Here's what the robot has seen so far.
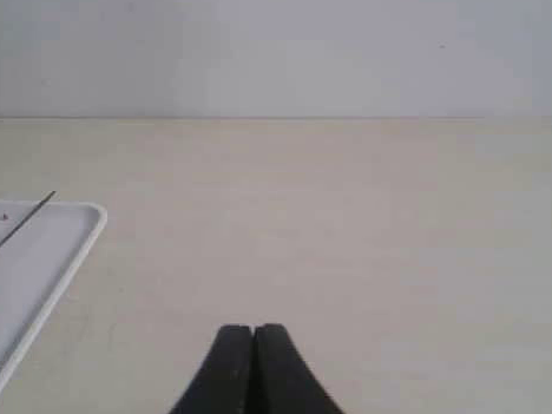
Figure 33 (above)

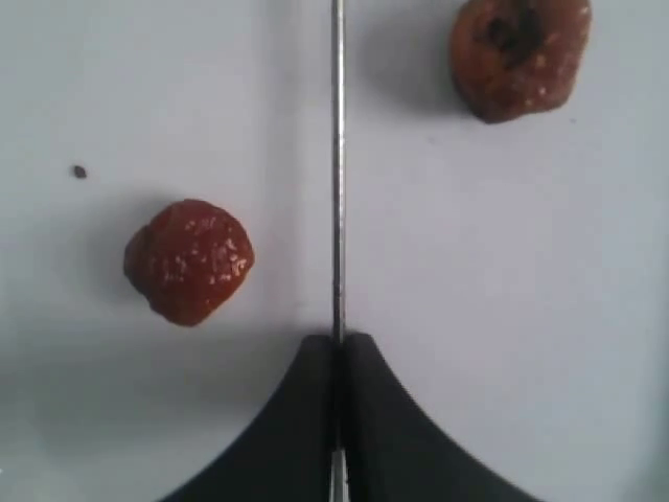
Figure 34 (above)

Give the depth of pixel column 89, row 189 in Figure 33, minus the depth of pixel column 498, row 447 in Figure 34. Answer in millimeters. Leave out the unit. 402
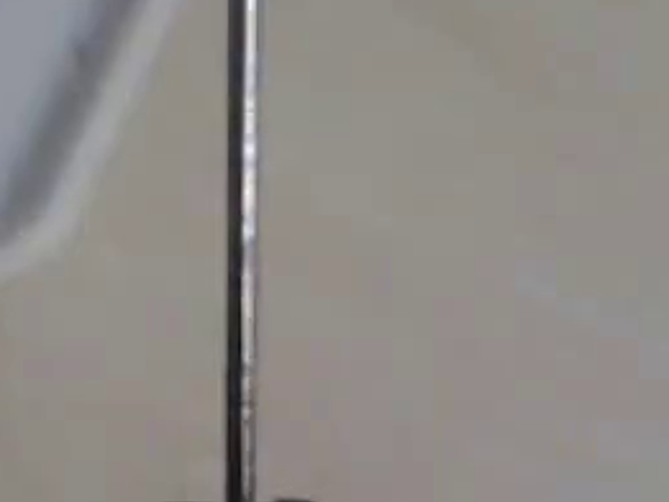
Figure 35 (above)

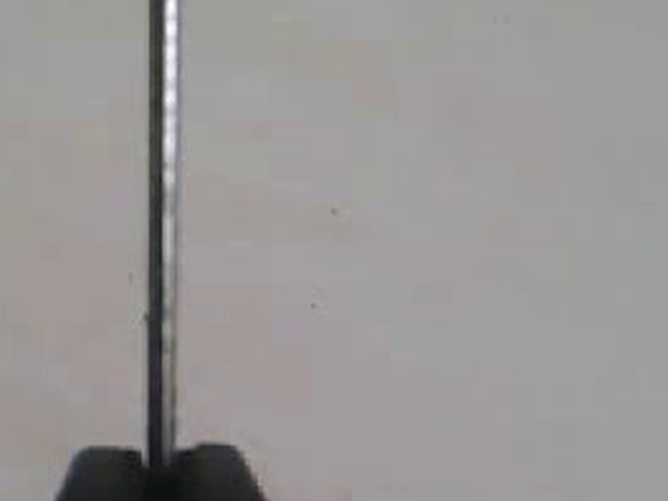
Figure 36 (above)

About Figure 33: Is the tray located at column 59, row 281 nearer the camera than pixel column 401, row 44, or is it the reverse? tray located at column 59, row 281
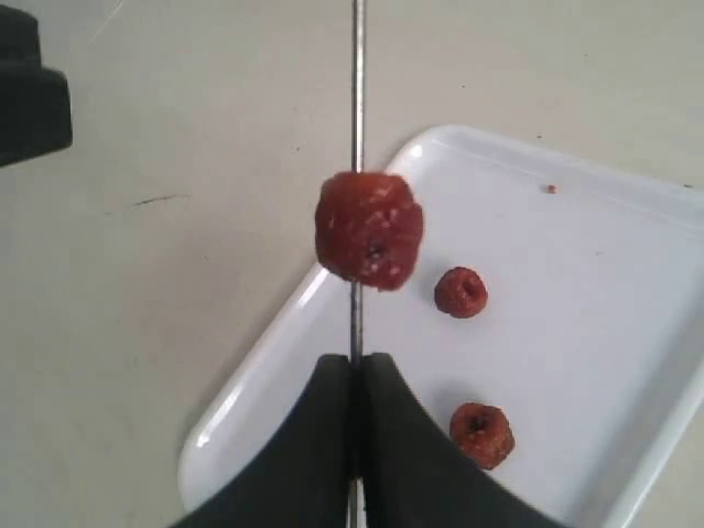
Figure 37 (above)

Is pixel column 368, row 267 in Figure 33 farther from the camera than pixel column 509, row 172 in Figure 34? Yes
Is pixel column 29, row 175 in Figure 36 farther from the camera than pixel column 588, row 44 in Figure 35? No
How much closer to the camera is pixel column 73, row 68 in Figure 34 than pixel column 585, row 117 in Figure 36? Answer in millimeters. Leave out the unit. 202
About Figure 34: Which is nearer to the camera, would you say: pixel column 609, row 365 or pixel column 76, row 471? pixel column 609, row 365
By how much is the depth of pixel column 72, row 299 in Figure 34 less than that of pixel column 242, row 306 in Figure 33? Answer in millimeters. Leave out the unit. 265
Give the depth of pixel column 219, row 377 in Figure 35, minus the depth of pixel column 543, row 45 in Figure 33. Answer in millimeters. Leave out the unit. -254
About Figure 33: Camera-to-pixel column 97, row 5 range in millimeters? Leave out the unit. 599
